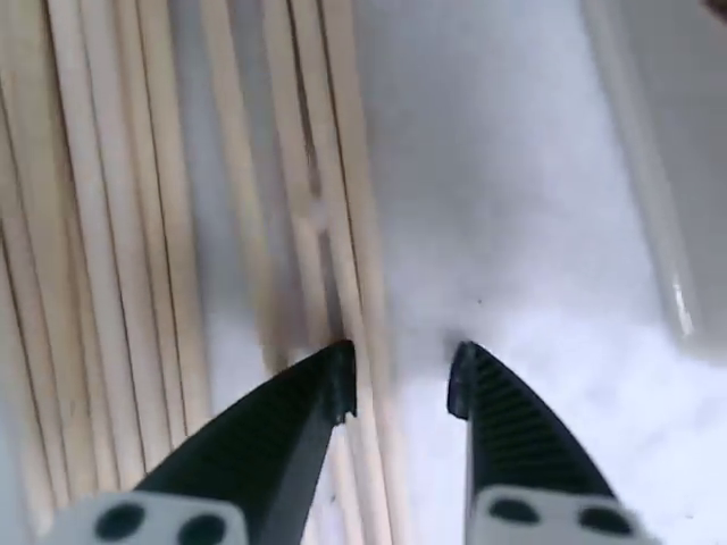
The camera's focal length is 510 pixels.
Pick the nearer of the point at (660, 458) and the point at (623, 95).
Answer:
the point at (623, 95)
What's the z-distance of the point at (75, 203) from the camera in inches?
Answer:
approx. 4.4 inches
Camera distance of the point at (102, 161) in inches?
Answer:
approx. 4.3 inches
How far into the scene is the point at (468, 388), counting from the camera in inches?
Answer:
approx. 4.3 inches
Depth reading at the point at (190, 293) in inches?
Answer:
approx. 4.8 inches
